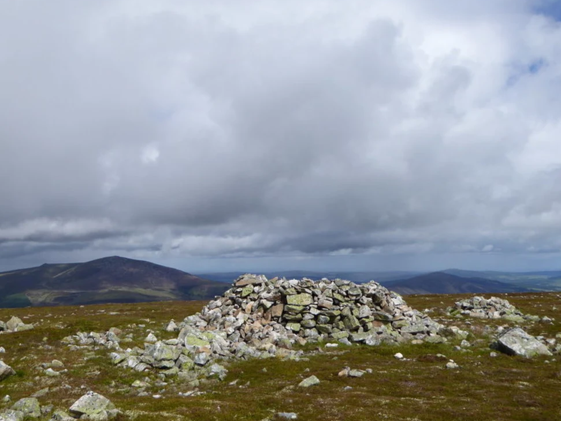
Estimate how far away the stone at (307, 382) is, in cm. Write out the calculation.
Endpoints: (298, 385), (319, 380)
Real span: about 30.2 cm
Span in the image = sqrt((319 - 298)^2 + (385 - 380)^2) = 22 px
Focal length: about 640 px
Distance = focal length * real span / span in the image = 640 * 30.2 / 22 = 878.5 cm
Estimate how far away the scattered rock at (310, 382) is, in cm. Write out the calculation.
Endpoints: (298, 385), (319, 380)
Real span: about 30.3 cm
Span in the image = sqrt((319 - 298)^2 + (385 - 380)^2) = 22 px
Distance = focal length * real span / span in the image = 640 * 30.3 / 22 = 881.5 cm
